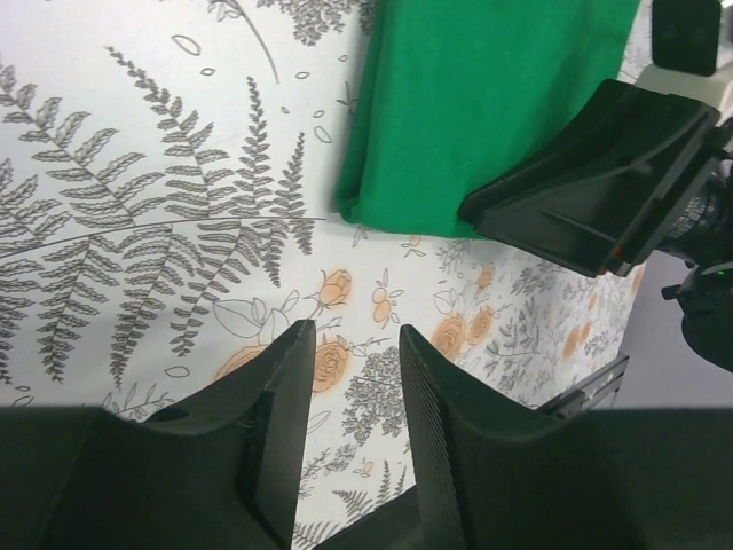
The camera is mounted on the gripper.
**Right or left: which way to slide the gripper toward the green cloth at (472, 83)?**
Right.

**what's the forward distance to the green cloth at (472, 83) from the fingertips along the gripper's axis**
12.8 cm.

